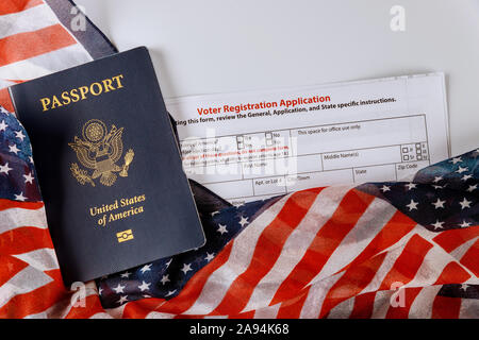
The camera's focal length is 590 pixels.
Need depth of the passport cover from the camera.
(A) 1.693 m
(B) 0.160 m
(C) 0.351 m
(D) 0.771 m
(C)
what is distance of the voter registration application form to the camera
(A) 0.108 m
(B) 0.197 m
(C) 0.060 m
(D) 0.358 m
(D)
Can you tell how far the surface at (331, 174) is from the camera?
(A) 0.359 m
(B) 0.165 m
(A)
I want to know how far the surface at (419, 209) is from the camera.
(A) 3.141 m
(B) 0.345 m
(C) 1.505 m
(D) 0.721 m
(B)
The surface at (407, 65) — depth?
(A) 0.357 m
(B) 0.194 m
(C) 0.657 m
(A)
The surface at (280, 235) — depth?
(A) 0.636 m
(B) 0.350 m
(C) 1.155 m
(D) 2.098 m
(B)
